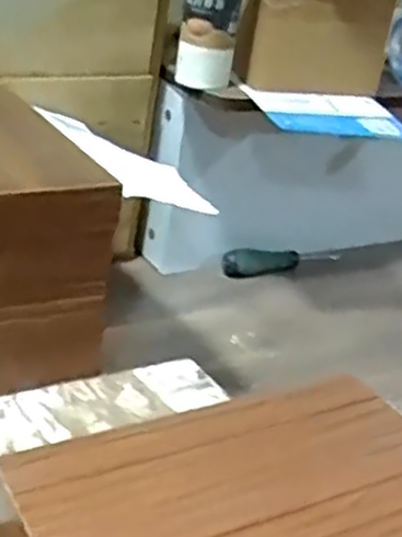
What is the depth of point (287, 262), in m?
0.988
